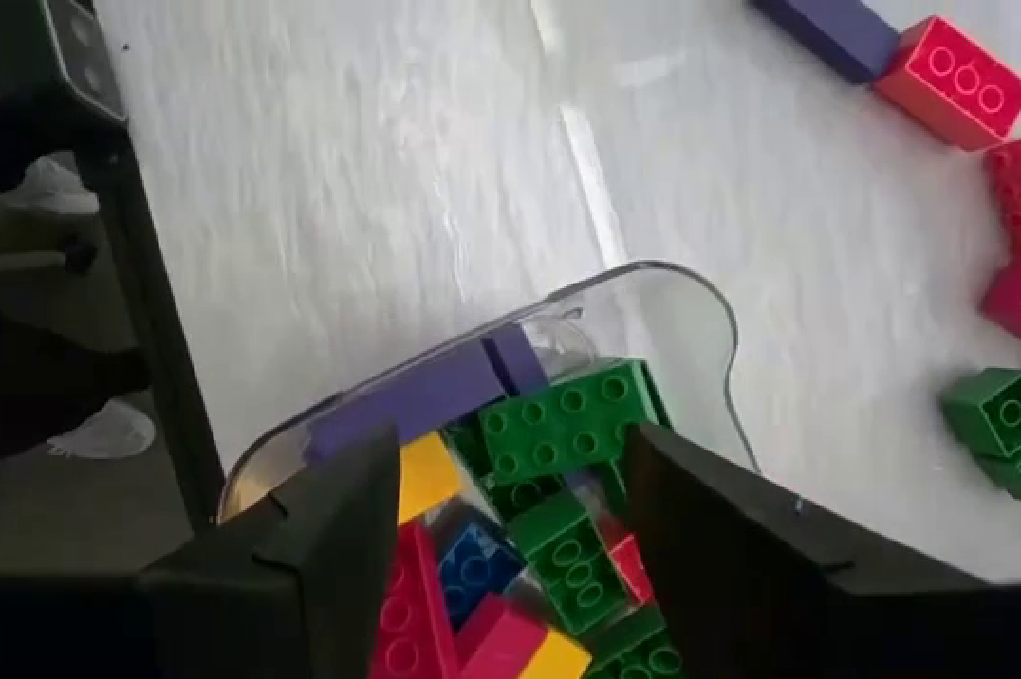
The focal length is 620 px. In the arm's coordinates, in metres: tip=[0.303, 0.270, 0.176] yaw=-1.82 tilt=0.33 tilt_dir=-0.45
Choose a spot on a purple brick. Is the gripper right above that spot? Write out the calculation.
Purple brick: pixel (420, 393)
Where the gripper would land: (460, 372)
Gap right in the image ≈ -0.016 m
Gap up in the image ≈ -0.008 m
Image right, in the arm's axes = (cos(yaw), sin(yaw)) = (cos(-1.82), sin(-1.82)) = (-0.247, -0.969)
Image up, in the arm's axes = (-sin(yaw), cos(yaw)) = (0.969, -0.247)
Move = gap right × image right + gap up × image up = -0.016 × (-0.247, -0.969) + (-0.008) × (0.969, -0.247) = (-0.004, 0.017) m
Goal = tip + move = (0.303, 0.270) + (-0.004, 0.017) = (0.299, 0.287) m
Distance to move = √((-0.004)² + 0.017²) = 0.017 m
Lined up (within 0.02 m)? 0.017 < 0.02, so yes
